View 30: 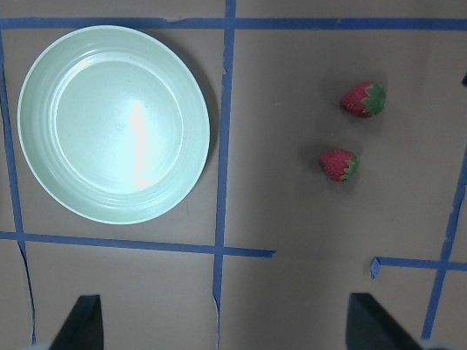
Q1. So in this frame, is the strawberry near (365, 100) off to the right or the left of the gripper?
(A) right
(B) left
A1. A

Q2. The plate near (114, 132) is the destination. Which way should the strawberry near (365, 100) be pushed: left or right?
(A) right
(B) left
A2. B

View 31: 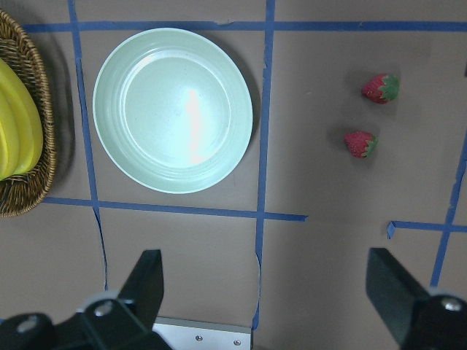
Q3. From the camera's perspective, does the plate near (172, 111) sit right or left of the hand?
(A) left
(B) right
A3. A

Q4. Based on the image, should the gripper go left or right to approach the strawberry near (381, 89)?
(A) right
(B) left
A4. A

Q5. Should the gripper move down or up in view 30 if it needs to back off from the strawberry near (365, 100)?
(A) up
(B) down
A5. B

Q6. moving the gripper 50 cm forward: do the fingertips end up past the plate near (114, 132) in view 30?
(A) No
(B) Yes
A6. B

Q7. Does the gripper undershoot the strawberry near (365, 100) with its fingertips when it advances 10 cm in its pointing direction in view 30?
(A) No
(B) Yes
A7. B

